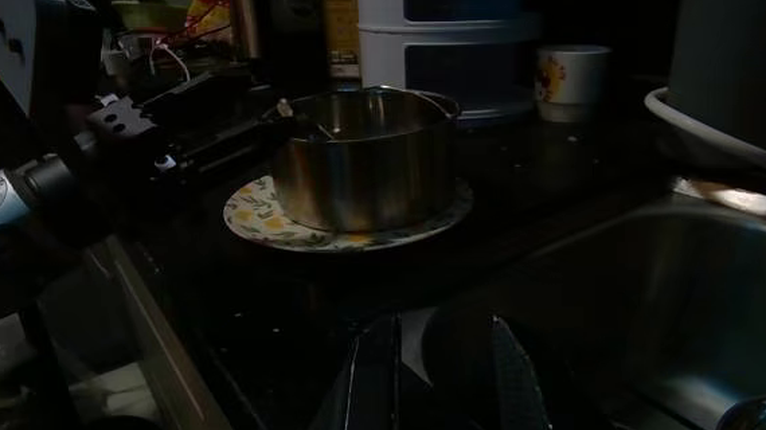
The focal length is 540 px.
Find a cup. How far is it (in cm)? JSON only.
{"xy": [570, 69], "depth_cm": 63.1}
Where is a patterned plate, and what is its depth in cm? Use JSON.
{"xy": [254, 215], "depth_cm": 41.6}
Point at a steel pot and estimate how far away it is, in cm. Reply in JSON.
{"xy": [382, 176], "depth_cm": 36.3}
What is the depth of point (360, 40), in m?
0.692
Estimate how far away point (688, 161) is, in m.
0.514
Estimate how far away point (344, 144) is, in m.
0.348
